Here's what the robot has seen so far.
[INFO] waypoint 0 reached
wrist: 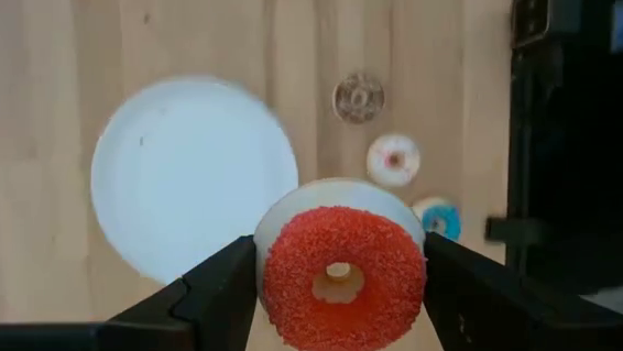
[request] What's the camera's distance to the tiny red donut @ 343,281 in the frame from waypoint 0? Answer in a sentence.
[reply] The depth is 3.6 inches.
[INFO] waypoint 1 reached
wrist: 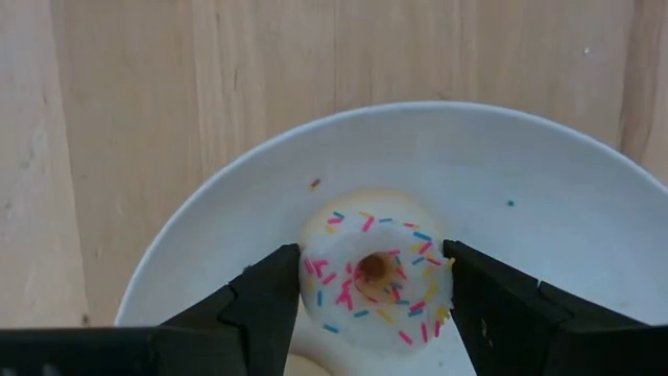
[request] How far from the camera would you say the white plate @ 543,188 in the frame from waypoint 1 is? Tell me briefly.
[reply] Roughly 4.1 inches from the viewpoint.
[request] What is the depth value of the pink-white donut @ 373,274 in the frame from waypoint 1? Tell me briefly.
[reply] 4.0 inches.
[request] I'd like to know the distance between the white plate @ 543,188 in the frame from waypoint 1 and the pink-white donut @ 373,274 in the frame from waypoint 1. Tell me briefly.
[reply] Somewhere around 2.3 inches.
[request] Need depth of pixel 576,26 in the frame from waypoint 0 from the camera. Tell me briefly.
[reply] 10.9 inches or so.
